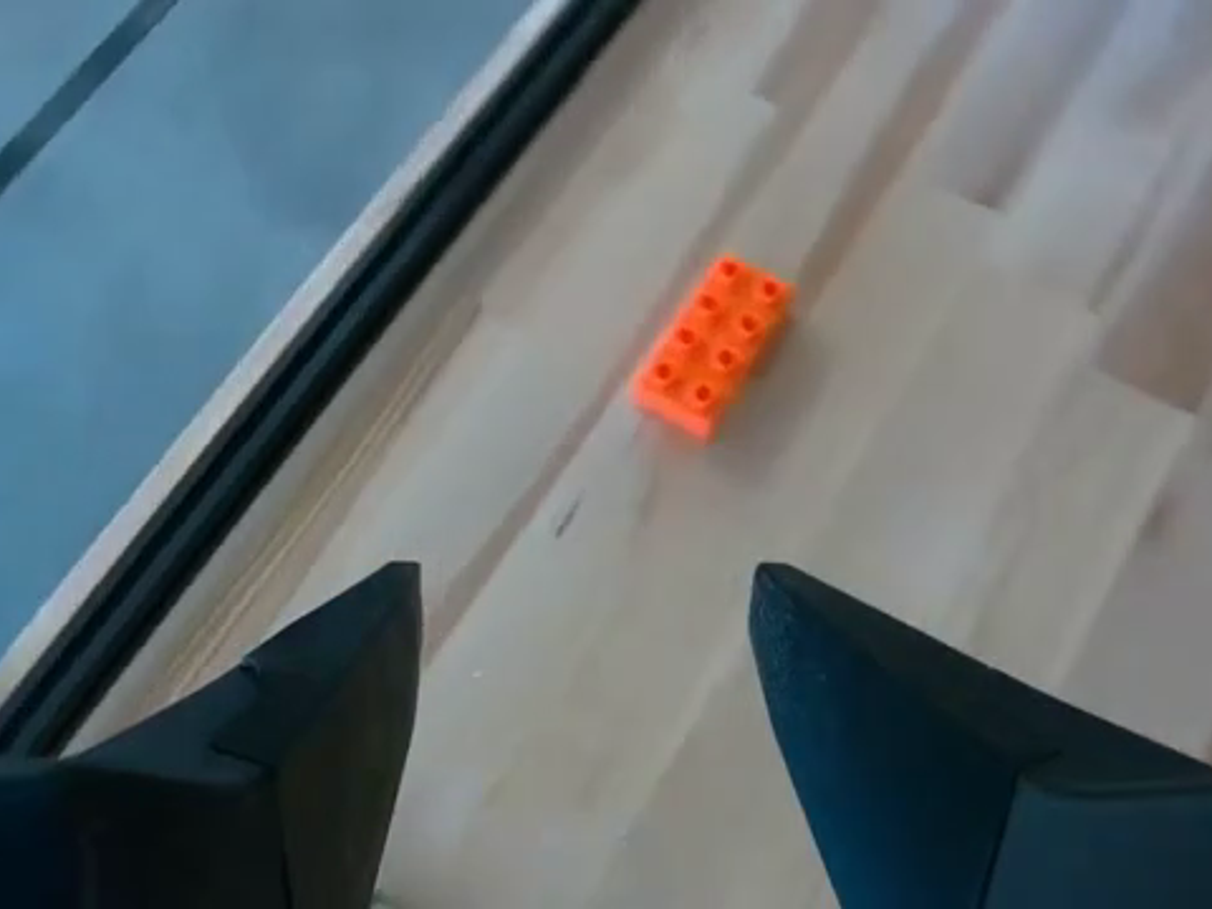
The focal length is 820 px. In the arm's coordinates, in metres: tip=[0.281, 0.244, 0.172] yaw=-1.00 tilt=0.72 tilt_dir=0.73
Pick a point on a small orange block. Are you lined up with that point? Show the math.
Small orange block: pixel (705, 354)
Spot straight below the gripper: (635, 705)
Error right in the image: about 0.032 m
Error up in the image: about 0.120 m
Image right, in the arm's axes = (cos(yaw), sin(yaw)) = (cos(-1.00), sin(-1.00)) = (0.540, -0.841)
Image up, in the arm's axes = (-sin(yaw), cos(yaw)) = (0.841, 0.540)
Move = error right * image right + error up * image up = 0.032 * (0.540, -0.841) + 0.120 * (0.841, 0.540) = (0.118, 0.038) m
Target = tip + move = (0.281, 0.244) + (0.118, 0.038) = (0.399, 0.282) m
Distance to move = sqrt(0.118^2 + 0.038^2) = 0.124 m
Lined up (within 0.02 m)? 0.124 >= 0.02, so no
